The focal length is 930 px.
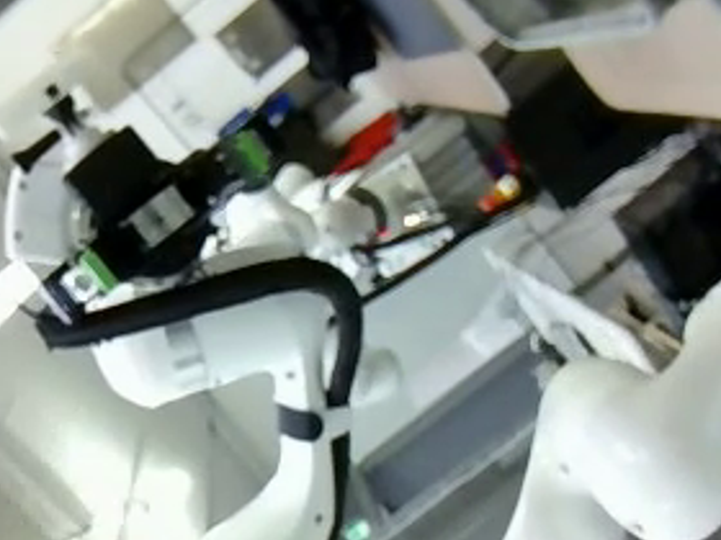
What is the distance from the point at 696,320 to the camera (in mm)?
761

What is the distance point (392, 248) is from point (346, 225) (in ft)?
0.879

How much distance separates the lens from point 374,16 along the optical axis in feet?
6.941

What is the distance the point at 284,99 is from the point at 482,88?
403.8 cm

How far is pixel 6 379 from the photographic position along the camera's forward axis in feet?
11.828

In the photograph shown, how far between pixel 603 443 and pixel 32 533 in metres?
2.655

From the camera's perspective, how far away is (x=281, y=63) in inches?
226.28

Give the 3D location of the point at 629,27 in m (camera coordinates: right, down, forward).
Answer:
(0.172, -0.154, 0.570)

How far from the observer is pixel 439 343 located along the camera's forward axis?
2.689 meters

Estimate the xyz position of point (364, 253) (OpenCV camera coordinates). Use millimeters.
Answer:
(9, -36, 2033)

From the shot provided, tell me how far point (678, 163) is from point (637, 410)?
2272 millimetres

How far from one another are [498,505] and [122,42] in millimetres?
3497

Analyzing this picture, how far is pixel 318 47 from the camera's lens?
87.31 inches

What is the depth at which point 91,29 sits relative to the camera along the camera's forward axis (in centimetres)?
553.6

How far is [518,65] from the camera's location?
1.804 metres

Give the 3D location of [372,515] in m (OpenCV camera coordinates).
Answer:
(0.087, 1.425, 5.397)

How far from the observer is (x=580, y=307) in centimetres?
221.2
